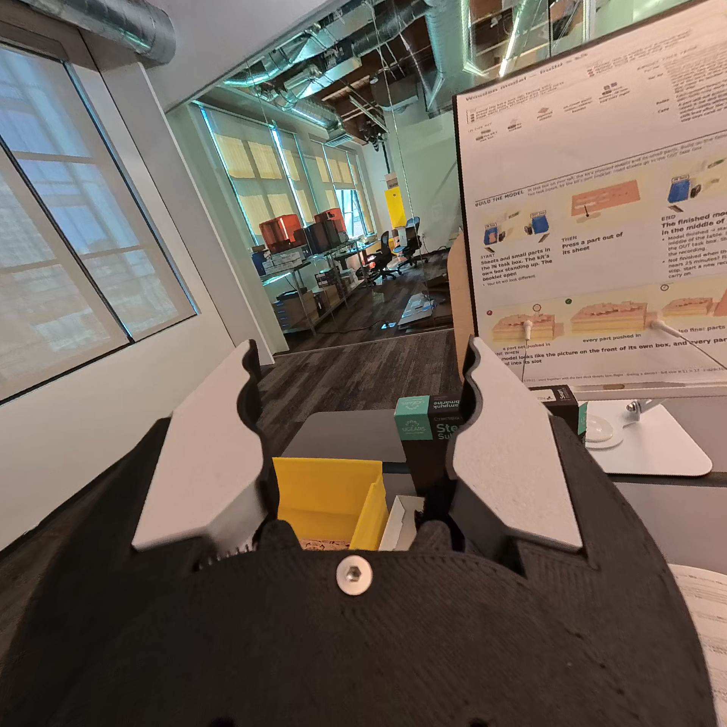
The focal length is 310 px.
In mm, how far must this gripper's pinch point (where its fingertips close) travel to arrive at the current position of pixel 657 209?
379

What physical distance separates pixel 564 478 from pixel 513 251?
0.37 metres

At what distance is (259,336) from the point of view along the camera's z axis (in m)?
3.30

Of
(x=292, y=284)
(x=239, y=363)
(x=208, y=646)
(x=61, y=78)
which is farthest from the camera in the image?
(x=292, y=284)

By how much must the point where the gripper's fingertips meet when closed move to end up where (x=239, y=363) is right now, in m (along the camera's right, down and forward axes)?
(-0.045, 0.014, -0.042)

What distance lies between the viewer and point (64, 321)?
7.113 ft

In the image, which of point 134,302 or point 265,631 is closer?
point 265,631

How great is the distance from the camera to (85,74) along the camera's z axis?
2384 millimetres

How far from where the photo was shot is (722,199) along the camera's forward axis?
0.30 metres

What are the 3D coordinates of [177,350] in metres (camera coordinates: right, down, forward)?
(-1.727, -0.125, 2.831)

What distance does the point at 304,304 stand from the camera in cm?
358.8

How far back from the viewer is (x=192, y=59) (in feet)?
7.73

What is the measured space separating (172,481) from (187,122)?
12.633ft

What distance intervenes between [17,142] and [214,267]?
1412mm

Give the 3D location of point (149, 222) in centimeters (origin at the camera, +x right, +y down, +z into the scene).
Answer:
(-196.2, -129.2, 279.5)

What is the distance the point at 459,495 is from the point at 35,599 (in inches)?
3.12

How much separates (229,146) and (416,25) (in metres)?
2.67

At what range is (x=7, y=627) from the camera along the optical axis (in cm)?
132.9

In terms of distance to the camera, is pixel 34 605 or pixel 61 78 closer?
pixel 34 605

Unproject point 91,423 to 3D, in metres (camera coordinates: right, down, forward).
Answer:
(-1.937, 0.427, 2.172)

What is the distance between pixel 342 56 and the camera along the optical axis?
3.33 meters

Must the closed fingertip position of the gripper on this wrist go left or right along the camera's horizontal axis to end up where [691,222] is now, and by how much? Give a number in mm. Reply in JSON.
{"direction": "right", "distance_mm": 334}

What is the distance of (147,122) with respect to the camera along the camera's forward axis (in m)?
2.56

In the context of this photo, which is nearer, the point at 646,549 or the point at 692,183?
the point at 646,549

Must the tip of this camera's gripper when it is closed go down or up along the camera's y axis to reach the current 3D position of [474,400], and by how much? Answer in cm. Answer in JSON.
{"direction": "down", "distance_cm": 2.6}

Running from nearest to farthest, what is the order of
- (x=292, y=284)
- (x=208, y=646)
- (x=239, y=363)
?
(x=208, y=646) < (x=239, y=363) < (x=292, y=284)

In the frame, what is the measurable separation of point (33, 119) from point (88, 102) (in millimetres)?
468
